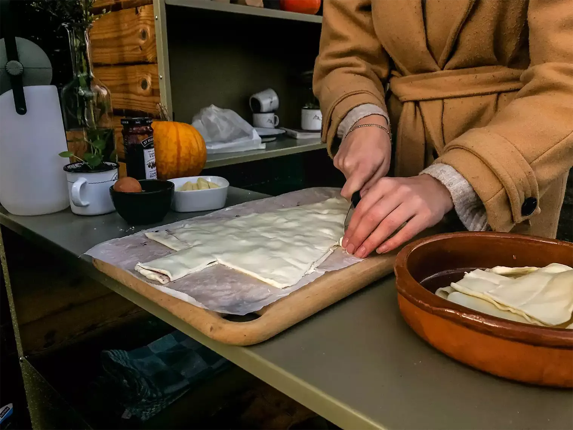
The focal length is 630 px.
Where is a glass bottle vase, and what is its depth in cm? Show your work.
Position in the image: (87, 105)
Endpoints: (74, 23), (95, 164)
Apparent size = sqrt((95 - 74)^2 + (164 - 23)^2) = 143 px
True size ≈ 26.3 cm
Depth = focal length * true size / apparent size = 630 * 26.3 / 143 = 115.9 cm
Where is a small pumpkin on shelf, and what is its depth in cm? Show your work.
Position in the image: (177, 148)
Endpoints: (157, 104), (190, 175)
Apparent size = sqrt((190 - 157)^2 + (175 - 104)^2) = 78 px
True size ≈ 14.6 cm
Depth = focal length * true size / apparent size = 630 * 14.6 / 78 = 117.9 cm
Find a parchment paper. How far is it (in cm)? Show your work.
Position in the image: (221, 277)
Endpoints: (88, 255), (359, 259)
Apparent size = sqrt((359 - 88)^2 + (259 - 255)^2) = 271 px
True size ≈ 33.5 cm
Depth = focal length * true size / apparent size = 630 * 33.5 / 271 = 77.9 cm
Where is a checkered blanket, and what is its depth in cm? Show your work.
Position in the image: (159, 372)
Endpoints: (111, 386), (219, 355)
Apparent size = sqrt((219 - 111)^2 + (386 - 355)^2) = 112 px
True size ≈ 21.6 cm
Depth = focal length * true size / apparent size = 630 * 21.6 / 112 = 121.5 cm
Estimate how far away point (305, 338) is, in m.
0.689
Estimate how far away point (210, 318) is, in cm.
69.0
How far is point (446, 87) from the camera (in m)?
0.977
